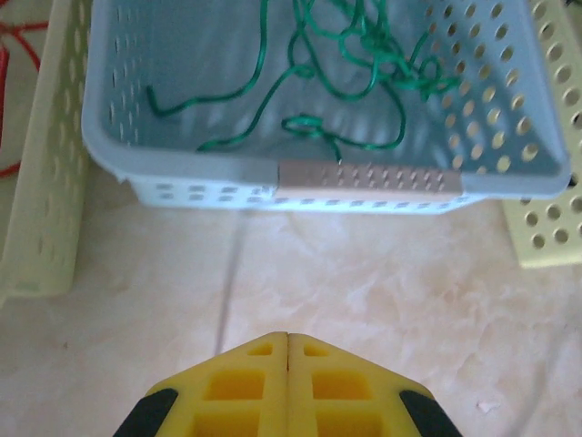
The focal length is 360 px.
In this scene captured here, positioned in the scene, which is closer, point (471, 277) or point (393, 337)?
point (393, 337)

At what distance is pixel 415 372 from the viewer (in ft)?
0.685

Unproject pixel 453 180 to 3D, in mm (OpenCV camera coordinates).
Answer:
(69, -17, 147)

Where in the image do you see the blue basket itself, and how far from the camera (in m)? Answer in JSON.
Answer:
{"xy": [364, 55], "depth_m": 0.258}

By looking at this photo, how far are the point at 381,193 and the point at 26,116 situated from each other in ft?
0.607

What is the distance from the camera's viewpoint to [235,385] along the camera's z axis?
73 millimetres

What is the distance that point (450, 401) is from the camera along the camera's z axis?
210 mm

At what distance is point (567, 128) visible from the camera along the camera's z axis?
0.203 metres

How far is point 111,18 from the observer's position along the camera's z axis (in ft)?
0.413

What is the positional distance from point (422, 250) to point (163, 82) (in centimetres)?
19.2

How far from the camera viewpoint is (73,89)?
140 mm

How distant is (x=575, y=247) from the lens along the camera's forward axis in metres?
0.204

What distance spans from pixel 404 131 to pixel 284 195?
13.1cm

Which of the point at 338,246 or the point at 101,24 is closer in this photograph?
the point at 101,24

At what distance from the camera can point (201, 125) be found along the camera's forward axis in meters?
0.210

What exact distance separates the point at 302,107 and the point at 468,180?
120 mm

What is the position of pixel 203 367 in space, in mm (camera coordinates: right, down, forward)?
(-17, 30, 73)

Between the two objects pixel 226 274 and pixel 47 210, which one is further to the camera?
pixel 226 274
